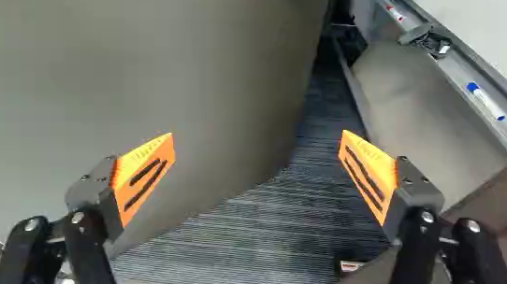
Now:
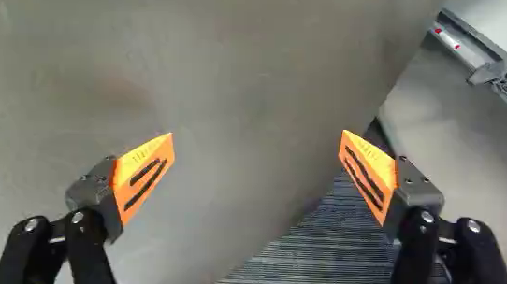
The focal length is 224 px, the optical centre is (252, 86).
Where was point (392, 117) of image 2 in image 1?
[369, 94]
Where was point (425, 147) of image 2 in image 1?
[392, 116]
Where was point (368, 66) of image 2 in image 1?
[282, 6]
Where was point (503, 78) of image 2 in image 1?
[426, 38]
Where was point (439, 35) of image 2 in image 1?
[389, 11]
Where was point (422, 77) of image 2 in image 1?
[392, 55]
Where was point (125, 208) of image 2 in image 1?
on the gripper
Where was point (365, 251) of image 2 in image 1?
[330, 200]
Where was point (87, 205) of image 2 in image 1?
on the gripper
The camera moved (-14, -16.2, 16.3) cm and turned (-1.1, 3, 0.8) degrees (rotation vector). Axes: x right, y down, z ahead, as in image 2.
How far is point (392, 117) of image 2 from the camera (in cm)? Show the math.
In image 1: (369, 94)
Lens distortion: small
Corrected for the turn = (369, 94) rotated by (1.1, -3, -0.8) degrees = (354, 88)
Disparity in x = 354 − 392 = -38 px
Pixels from centre = 354 − 252 = 102 px
Depth = (focal length × move right − pixels from centre × move ahead) / disparity = (224 × (-14) − 102 × 16.3) / (-38) = (-3136 − 1662.6) / (-38) = -4798.6 / (-38) = 126.3 cm
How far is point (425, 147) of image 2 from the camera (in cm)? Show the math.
In image 1: (392, 116)
Lens distortion: small
Corrected for the turn = (392, 116) rotated by (1.1, -3, -0.8) degrees = (376, 109)
Disparity in x = 376 − 425 = -49 px
Pixels from centre = 376 − 252 = 124 px
Depth = (focal length × move right − pixels from centre × move ahead) / disparity = (224 × (-14) − 124 × 16.3) / (-49) = (-3136 − 2021.2) / (-49) = -5157.2 / (-49) = 105.2 cm
